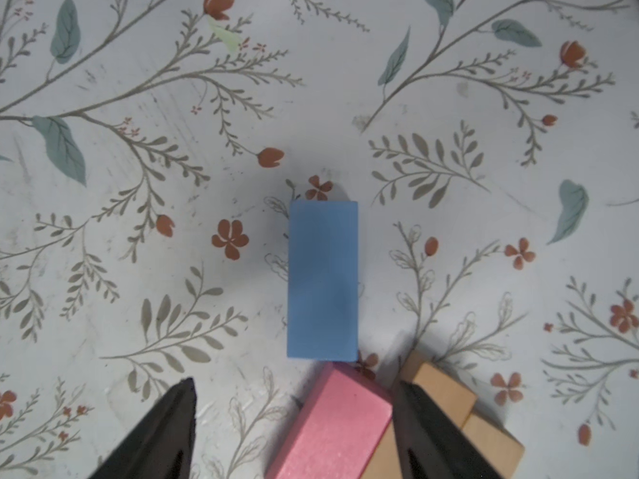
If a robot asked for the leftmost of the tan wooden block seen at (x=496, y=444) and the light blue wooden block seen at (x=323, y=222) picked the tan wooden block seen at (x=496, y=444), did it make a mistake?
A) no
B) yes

B

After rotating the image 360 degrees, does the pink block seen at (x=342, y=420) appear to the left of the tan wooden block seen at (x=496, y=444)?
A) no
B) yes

B

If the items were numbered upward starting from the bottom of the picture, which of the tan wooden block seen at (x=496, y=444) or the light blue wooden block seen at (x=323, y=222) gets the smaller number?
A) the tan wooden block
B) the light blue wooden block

A

